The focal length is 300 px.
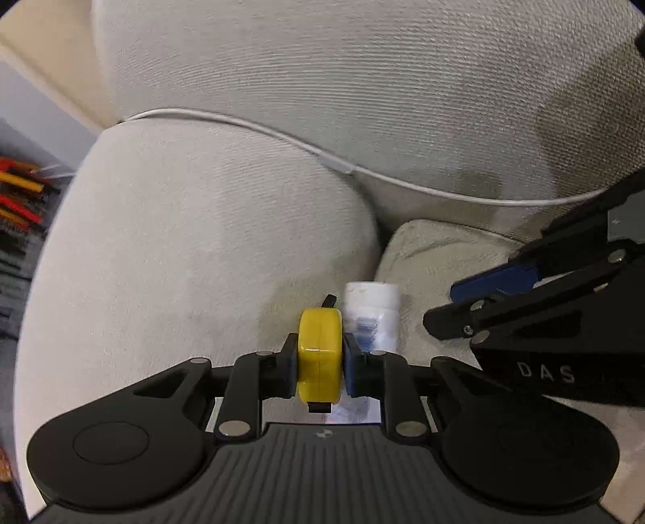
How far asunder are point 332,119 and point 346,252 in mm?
94

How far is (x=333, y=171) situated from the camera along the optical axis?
212mm

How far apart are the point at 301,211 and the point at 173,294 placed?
0.101 meters

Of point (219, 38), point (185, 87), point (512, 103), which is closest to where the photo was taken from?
point (512, 103)

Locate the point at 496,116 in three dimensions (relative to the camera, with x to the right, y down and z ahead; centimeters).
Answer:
(9.5, -8.5, 12.9)

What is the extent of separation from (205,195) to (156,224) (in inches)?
1.60

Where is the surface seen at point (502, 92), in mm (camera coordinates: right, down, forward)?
(93, -93, 115)

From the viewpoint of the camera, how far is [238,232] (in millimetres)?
186

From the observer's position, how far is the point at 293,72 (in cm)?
15.9

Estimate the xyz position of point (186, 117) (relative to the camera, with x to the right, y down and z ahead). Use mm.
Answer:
(-116, -128, 209)

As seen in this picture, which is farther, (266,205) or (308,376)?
(266,205)

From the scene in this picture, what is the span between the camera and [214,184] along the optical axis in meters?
0.190

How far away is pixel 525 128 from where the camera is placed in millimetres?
125

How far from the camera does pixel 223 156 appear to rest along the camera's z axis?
195mm

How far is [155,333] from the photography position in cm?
16.6

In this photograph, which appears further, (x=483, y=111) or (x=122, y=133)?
(x=122, y=133)

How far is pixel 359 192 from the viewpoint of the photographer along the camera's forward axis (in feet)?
0.732

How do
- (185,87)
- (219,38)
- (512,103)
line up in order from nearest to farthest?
1. (512,103)
2. (219,38)
3. (185,87)

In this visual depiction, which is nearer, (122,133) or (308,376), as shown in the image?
(308,376)

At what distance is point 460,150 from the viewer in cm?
15.9

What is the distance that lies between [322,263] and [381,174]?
7.6cm

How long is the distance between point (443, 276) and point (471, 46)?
0.147m

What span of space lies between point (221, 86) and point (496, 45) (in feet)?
0.608
